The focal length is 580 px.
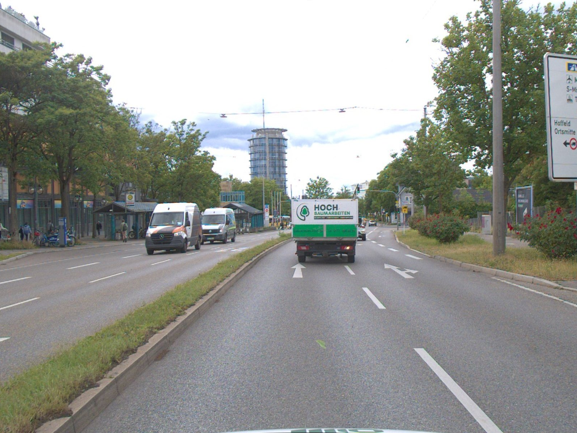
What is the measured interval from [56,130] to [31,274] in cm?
1725

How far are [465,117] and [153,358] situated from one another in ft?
58.4

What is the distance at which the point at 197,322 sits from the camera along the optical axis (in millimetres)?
8556

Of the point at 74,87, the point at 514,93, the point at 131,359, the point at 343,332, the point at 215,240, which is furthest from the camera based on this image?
the point at 215,240

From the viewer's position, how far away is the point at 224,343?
7190 millimetres

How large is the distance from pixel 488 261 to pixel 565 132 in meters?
4.83

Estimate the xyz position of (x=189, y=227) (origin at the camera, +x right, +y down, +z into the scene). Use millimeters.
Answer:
(-5272, 556, 31296)

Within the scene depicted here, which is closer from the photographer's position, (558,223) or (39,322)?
(39,322)

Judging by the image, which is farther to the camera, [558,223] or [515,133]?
[515,133]

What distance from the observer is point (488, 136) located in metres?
20.1

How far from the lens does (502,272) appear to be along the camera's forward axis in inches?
592

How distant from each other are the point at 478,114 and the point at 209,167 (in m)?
55.7

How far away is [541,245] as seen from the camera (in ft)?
54.7

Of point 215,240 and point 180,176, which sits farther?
point 180,176

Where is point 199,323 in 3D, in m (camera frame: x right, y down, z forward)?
(-1.30, 1.49, 8.54)

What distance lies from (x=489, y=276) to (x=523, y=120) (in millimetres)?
6655

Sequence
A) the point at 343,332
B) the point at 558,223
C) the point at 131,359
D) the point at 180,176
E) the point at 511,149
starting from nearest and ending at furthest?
1. the point at 131,359
2. the point at 343,332
3. the point at 558,223
4. the point at 511,149
5. the point at 180,176

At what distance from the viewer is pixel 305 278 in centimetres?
1499

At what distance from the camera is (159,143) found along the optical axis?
8043 centimetres

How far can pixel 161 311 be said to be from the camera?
27.6 feet

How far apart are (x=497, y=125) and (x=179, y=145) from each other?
2499 inches

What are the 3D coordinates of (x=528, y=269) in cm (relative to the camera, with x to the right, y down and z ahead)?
(615, 130, 1475)

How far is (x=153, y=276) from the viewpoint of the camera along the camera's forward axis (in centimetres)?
1653
